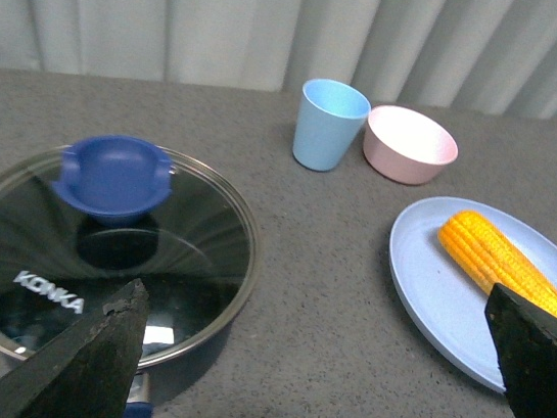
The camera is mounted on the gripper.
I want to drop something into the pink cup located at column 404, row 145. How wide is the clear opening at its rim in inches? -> 4.2 inches
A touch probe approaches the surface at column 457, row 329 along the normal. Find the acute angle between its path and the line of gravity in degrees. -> 1 degree
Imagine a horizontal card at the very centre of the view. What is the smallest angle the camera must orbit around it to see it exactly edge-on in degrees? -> 41 degrees
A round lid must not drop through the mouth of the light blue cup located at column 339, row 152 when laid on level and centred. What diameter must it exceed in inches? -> 2.8 inches
